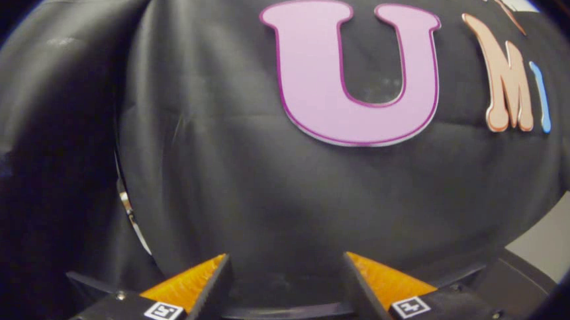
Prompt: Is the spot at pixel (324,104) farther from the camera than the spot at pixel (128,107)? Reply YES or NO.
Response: YES

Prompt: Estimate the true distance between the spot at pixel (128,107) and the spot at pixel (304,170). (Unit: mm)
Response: 284 millimetres

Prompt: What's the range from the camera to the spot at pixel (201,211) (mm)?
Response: 328 millimetres

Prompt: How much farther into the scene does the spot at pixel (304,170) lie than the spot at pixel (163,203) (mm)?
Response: 67 millimetres

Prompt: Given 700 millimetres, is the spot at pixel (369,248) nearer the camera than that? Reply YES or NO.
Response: YES

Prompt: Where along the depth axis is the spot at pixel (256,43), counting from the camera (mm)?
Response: 301 millimetres

